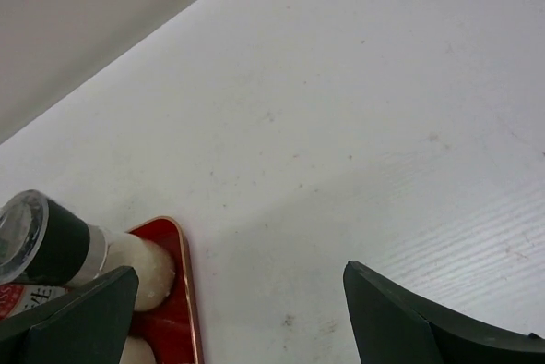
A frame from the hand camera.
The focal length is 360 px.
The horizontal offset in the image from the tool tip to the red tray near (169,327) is sixty-five millimetres left.
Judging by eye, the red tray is three hundred nine millimetres from the camera.
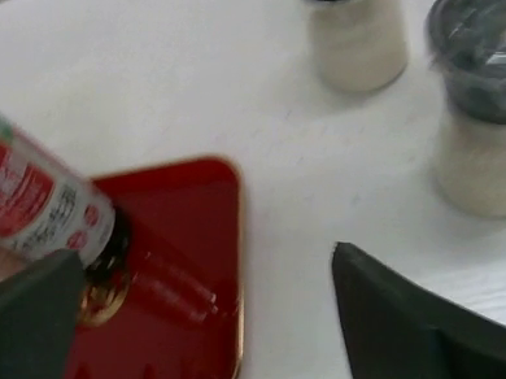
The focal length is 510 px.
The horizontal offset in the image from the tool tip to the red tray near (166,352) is thirty-one millimetres left.
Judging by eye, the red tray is three hundred twenty-six millimetres from the camera.
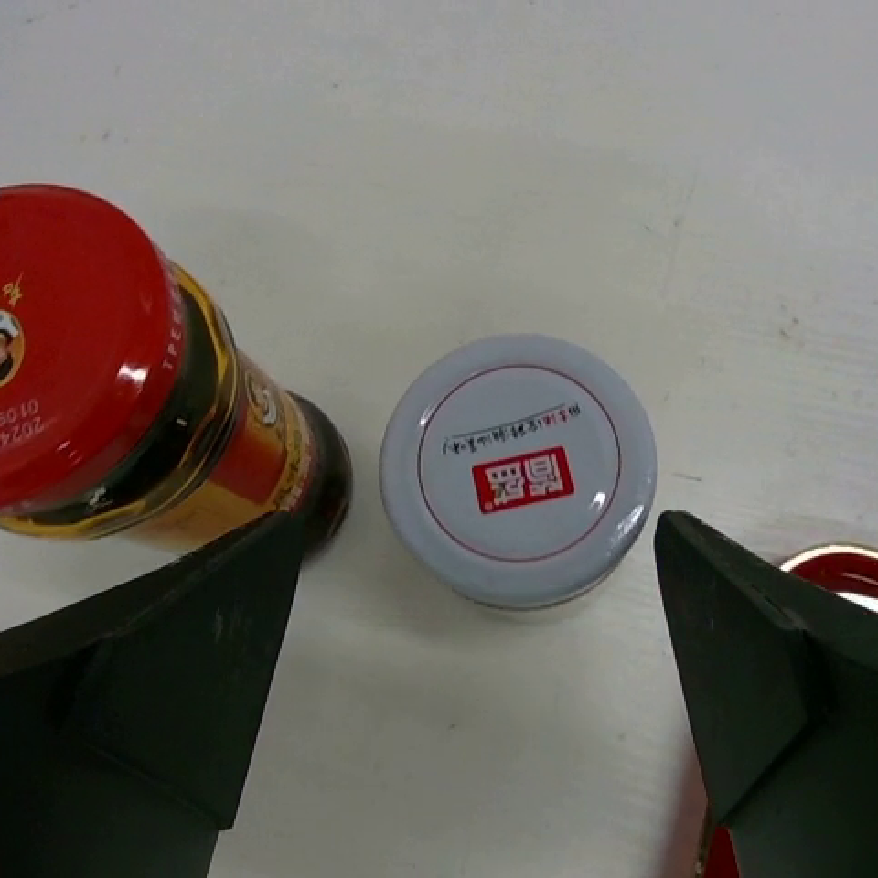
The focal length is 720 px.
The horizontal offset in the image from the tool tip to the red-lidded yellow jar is sixty-five millimetres left.
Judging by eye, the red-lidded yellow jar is one hundred twenty-four millimetres from the camera.
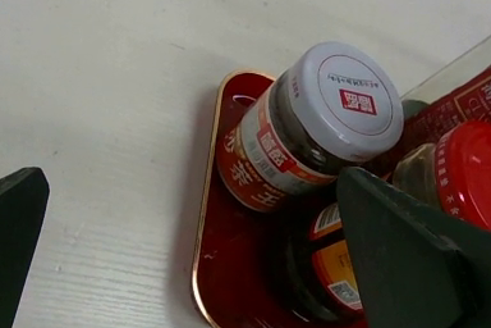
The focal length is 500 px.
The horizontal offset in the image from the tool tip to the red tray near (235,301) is twenty-one millimetres right.
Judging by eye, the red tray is two hundred sixty-five millimetres from the camera.
